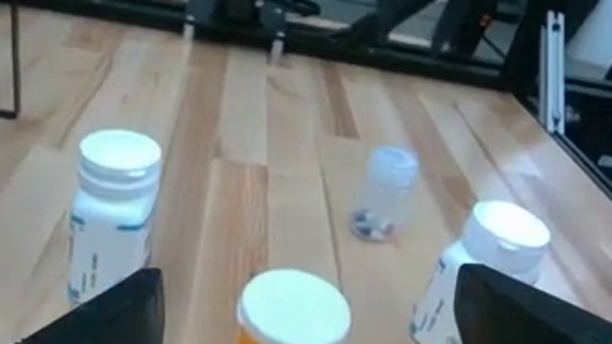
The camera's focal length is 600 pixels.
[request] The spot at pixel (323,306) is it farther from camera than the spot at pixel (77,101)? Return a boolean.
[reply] false
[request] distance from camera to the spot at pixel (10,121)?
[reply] 17.3 inches
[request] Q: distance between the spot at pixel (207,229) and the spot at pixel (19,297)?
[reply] 4.9 inches
